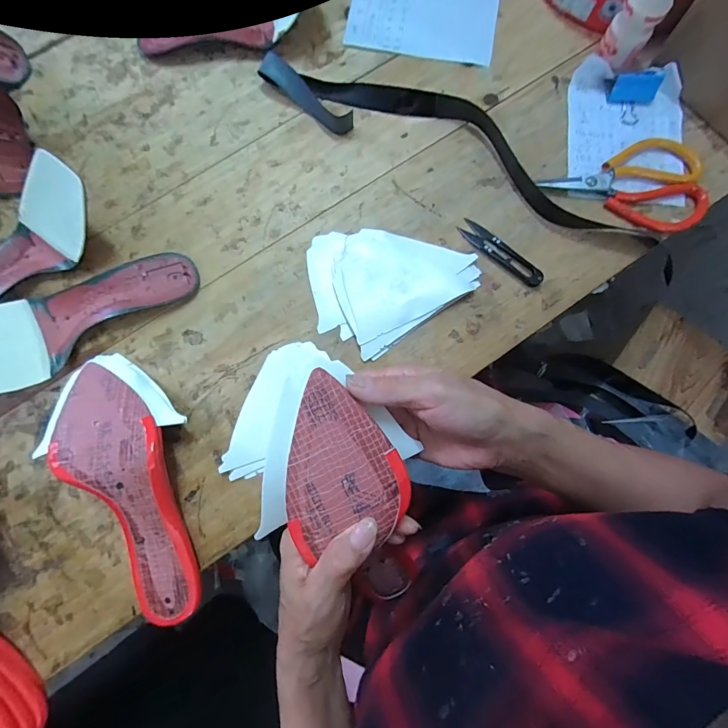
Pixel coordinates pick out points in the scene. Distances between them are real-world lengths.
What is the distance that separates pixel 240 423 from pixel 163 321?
5.51 inches

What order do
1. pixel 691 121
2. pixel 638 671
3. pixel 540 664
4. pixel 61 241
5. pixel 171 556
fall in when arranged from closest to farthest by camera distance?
pixel 638 671, pixel 540 664, pixel 171 556, pixel 61 241, pixel 691 121

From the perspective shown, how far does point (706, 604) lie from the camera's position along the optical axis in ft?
0.55

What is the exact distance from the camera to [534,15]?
48.6 cm

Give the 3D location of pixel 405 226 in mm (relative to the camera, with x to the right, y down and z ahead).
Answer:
(46, -151, 421)

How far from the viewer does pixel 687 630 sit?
0.17m

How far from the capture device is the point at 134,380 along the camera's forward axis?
0.37 m

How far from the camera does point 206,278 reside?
409mm

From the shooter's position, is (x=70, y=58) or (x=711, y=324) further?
(x=711, y=324)

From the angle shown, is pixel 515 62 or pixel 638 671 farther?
pixel 515 62

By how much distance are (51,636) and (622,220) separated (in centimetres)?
70.4

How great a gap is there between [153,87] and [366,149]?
26.8 centimetres

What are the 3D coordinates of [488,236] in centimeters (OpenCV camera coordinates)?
(13.6, -13.9, 41.8)

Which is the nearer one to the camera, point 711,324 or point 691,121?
point 691,121

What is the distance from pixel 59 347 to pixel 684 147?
0.72m

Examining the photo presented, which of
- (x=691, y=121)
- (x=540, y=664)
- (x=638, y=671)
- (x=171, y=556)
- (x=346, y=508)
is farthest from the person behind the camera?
(x=691, y=121)

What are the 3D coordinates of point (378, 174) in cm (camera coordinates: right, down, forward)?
(1.7, -21.5, 43.6)

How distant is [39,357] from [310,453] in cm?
31.5

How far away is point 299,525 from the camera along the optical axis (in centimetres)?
25.8

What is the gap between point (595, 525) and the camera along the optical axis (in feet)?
0.74

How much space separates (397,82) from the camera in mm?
461

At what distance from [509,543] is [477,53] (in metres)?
0.55

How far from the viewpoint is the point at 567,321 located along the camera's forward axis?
1088mm
